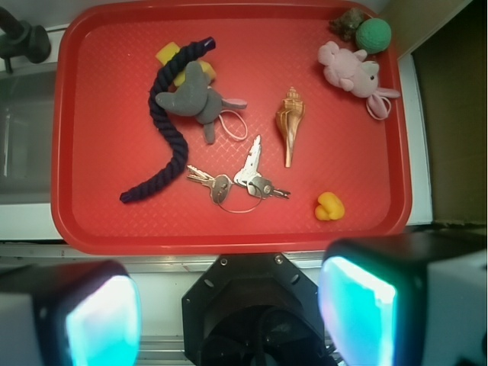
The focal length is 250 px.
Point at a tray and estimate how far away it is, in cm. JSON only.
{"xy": [100, 221], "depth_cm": 28.3}
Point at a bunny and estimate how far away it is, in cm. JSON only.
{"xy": [349, 69], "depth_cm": 26.4}
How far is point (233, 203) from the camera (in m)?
0.287
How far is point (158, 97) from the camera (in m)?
0.256
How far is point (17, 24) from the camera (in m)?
0.250
